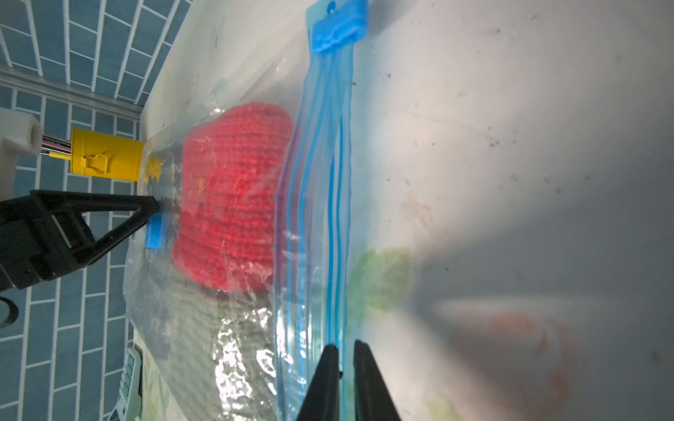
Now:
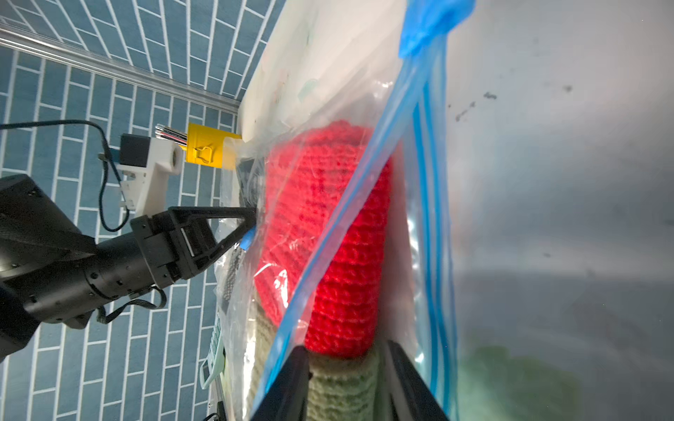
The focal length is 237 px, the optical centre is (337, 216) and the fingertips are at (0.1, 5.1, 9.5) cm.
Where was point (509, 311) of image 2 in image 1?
[374, 223]
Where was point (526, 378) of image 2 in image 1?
[386, 263]
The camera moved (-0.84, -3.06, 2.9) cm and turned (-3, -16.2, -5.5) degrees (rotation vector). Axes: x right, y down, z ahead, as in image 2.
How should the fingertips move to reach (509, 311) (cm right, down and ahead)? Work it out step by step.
In image 1: (374, 223)
Lens distortion: small
Without the rotation = (374, 223) rotated by (3, 16.2, 5.5) degrees = (447, 218)
Disparity in y = 218 - 311 = -93 px
Pixels from centre = 218 - 216 = 2 px
Depth = (focal length · move down - pixels from centre · move ahead) / disparity = (237 · (-3.06) - 2 · 2.9) / (-93) = (-725.22 - 5.8) / (-93) = -731.02 / (-93) = 7.9 cm
Right of the camera ≈ 5.7 cm
Down from the camera ≈ 3.0 cm
Offset = (right, down, depth) - fingertips = (5.7, 3.0, 7.9) - (0.1, 5.1, 9.5) = (5.6, -2.1, -1.6) cm
If I closed now, would that point be between the fingertips? no
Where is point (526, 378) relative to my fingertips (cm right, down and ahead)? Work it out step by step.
In image 1: (386, 263)
Lens distortion: small
Without the rotation = (386, 263) rotated by (3, 16.2, 5.5) degrees = (456, 263)
Disparity in y = 263 - 378 = -115 px
Pixels from centre = 263 - 216 = 47 px
Depth = (focal length · move down - pixels from centre · move ahead) / disparity = (237 · (-3.06) - 47 · 2.9) / (-115) = (-725.22 - 136.3) / (-115) = -861.52 / (-115) = 7.5 cm
Right of the camera ≈ 6.0 cm
Down from the camera ≈ 4.8 cm
Offset = (right, down, depth) - fingertips = (6.0, 4.8, 7.5) - (0.1, 5.1, 9.5) = (5.9, -0.3, -2.0) cm
If I closed now, would that point be between the fingertips? no
